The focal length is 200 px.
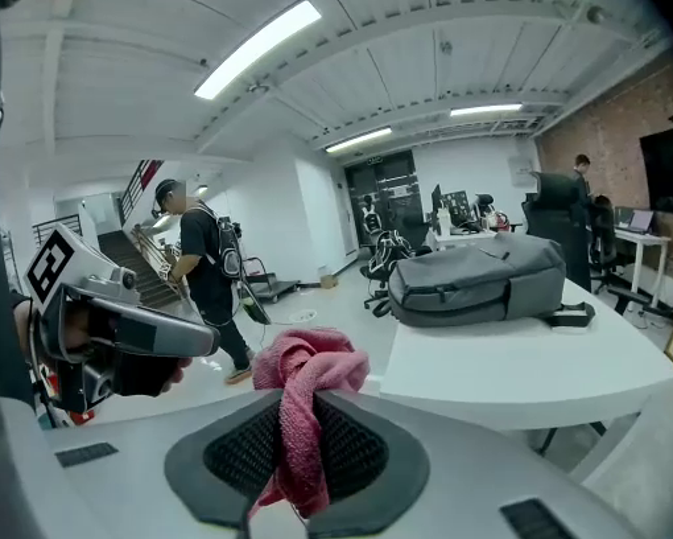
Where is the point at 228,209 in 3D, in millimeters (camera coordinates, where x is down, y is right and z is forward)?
(-1450, -2437, 4121)

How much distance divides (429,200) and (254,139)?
4.130 meters

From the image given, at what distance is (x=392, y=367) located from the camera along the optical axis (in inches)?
13.01

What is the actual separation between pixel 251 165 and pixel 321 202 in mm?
1641

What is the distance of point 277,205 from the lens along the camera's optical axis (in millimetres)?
3681

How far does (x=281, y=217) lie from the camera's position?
146.51 inches

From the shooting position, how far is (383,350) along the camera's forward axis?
1613mm

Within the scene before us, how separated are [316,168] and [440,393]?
4463 mm

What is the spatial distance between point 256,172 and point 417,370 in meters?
4.312

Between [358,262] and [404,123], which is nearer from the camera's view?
[404,123]

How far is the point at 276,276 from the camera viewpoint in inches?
162.51

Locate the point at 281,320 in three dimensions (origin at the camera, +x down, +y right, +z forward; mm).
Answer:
(677, -722, 2516)

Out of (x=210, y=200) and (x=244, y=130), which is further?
(x=210, y=200)

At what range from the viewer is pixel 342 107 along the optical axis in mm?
2844

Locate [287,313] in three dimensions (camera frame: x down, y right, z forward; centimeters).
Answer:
(63.0, -69.8, 271.7)

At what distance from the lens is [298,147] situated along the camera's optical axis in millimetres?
3527

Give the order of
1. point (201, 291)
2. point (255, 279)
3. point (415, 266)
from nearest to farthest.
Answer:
1. point (415, 266)
2. point (201, 291)
3. point (255, 279)

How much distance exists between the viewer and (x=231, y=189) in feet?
12.953

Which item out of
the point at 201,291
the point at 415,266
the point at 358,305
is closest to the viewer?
the point at 415,266

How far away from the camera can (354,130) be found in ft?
11.447

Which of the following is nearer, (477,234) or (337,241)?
(477,234)

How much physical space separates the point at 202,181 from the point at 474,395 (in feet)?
17.876

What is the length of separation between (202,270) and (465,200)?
2.226 metres
